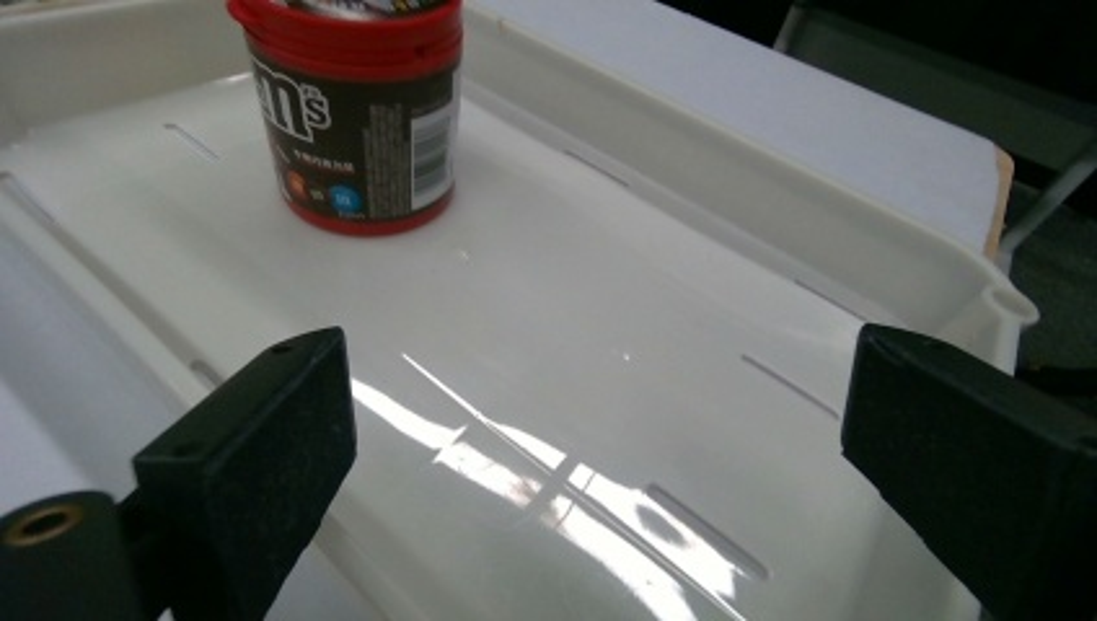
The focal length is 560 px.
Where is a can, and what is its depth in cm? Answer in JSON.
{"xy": [355, 76], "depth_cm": 15.6}
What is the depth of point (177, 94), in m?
0.237
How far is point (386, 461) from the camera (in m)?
0.148
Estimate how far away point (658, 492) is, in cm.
15.6
